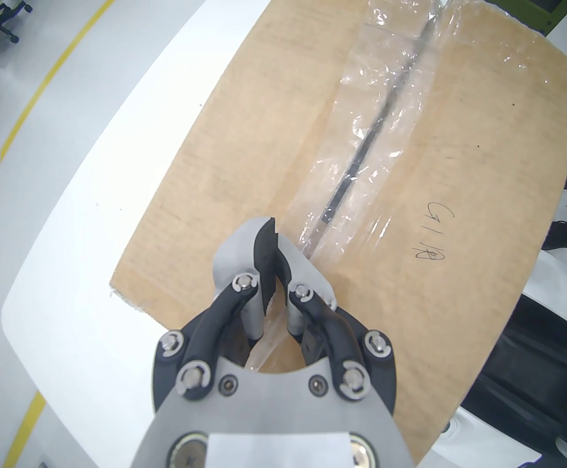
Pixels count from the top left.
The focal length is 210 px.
farther target (the spot at pixel x=234, y=88, the spot at pixel x=398, y=443):
the spot at pixel x=234, y=88
the spot at pixel x=406, y=173 distance from the spot at pixel x=398, y=443:
13.2 cm
the spot at pixel x=305, y=100 ↔ the spot at pixel x=234, y=88 distance:
5.6 cm
the spot at pixel x=54, y=103 or the spot at pixel x=379, y=364 in front:
the spot at pixel x=379, y=364
the spot at pixel x=406, y=173 z distance from camera:
12.9 cm
viewer distance to the spot at pixel x=144, y=301:
15.1 cm
the spot at pixel x=305, y=100 observed depth:
14.6 cm
